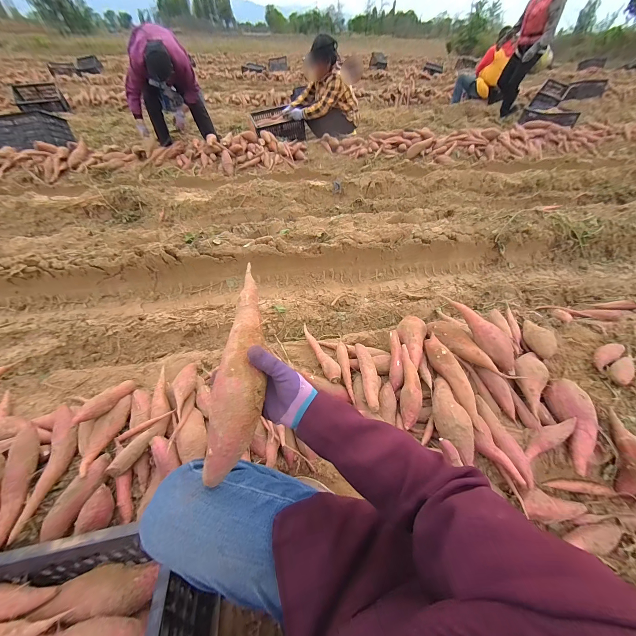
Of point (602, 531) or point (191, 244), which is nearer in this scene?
point (602, 531)

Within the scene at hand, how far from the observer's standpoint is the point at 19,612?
1.293ft

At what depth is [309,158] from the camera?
8.284 feet

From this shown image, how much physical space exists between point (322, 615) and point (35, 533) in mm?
677

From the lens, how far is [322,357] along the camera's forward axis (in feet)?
2.90

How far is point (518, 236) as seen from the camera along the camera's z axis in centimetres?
144.5

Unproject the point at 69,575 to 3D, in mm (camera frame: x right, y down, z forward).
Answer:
(-422, 437, 462)

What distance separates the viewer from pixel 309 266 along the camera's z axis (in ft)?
4.37

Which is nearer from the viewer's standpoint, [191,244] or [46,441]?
[46,441]

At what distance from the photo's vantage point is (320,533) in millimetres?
356

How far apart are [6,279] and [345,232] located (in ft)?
4.82

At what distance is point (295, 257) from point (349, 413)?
1042 mm

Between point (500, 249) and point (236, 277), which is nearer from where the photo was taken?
point (236, 277)

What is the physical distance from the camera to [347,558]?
349 millimetres

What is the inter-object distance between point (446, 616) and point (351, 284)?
48.60 inches

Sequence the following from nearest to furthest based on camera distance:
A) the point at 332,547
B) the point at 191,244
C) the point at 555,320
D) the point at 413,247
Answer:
the point at 332,547 → the point at 555,320 → the point at 191,244 → the point at 413,247

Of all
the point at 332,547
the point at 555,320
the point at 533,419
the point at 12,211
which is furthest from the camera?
the point at 12,211

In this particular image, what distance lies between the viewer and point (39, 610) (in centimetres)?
40.7

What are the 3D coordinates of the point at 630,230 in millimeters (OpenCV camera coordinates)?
(1838, -512, 1603)

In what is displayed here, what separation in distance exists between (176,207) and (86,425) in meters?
1.47

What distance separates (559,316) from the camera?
1.07 metres

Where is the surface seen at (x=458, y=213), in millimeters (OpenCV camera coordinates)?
(839, -624, 1623)

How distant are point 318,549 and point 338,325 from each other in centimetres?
79.1
